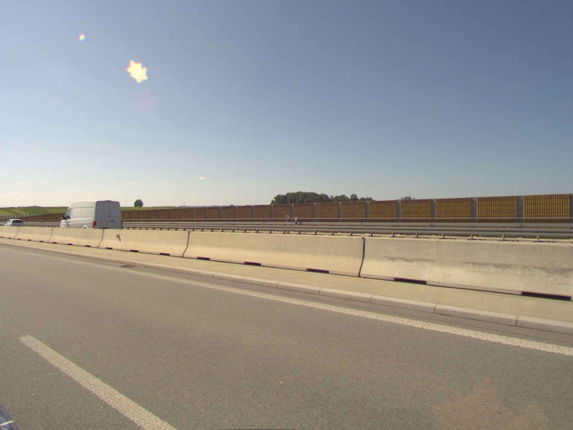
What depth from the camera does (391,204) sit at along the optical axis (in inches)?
877

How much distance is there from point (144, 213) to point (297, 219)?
1093cm

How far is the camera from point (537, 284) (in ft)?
18.7

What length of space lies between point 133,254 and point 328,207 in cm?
1535

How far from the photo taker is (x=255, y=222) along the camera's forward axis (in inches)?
1146

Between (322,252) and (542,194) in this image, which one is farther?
(542,194)

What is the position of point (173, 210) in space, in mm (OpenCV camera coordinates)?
(-11670, -488, 35982)

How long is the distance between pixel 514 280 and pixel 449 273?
36.5 inches

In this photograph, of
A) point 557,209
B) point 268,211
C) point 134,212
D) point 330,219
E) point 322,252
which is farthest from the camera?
point 268,211

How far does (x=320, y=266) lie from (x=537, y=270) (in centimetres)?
384

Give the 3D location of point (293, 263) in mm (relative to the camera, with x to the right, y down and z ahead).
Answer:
(145, 1113, 8440)

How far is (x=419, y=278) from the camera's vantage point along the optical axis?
673cm

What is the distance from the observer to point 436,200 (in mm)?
20809

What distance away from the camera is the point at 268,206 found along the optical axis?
28.2m

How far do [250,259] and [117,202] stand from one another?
13.9 metres

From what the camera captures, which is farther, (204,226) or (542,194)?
(204,226)

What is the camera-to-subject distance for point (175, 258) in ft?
36.2

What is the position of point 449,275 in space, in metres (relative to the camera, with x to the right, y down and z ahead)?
(2.83, 1.02, 6.48)

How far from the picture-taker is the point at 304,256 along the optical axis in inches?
332

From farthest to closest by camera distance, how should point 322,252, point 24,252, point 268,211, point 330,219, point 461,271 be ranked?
point 268,211, point 330,219, point 24,252, point 322,252, point 461,271

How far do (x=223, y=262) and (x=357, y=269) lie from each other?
13.2ft

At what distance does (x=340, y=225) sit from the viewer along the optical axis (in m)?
23.1
